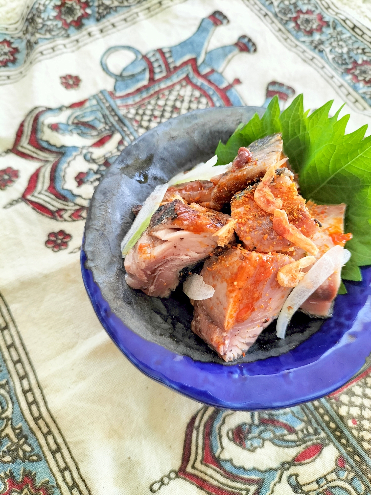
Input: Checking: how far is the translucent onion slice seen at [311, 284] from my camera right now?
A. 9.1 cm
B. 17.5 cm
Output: B
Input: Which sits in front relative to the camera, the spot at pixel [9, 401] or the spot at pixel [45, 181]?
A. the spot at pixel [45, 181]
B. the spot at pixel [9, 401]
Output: B
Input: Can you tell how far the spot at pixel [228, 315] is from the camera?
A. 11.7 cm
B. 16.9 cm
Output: B
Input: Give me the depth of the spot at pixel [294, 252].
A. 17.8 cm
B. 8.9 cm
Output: A
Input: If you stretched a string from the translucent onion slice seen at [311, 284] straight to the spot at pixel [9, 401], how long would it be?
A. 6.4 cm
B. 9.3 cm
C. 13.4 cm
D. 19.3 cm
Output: C
